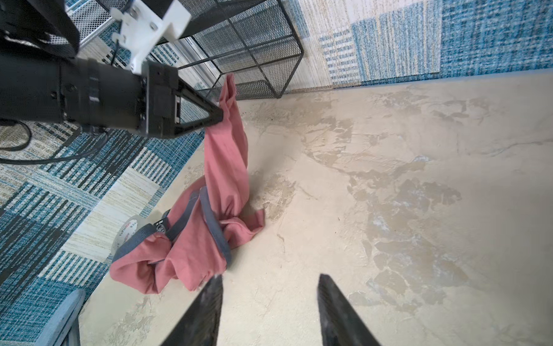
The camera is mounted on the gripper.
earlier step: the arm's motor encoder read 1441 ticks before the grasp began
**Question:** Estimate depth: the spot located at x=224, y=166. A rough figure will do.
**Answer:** 309 mm

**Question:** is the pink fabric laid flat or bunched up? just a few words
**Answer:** bunched up, one end lifted

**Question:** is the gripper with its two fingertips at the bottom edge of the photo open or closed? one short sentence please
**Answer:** it's open, with a gap between the two fingers.

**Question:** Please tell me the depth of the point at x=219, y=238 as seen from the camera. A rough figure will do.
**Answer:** 327 mm

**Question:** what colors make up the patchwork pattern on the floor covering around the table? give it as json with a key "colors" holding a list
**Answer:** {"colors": ["blue", "white"]}

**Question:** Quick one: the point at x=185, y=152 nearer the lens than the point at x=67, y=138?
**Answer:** no

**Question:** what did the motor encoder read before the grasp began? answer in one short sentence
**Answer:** it read 1441 ticks.

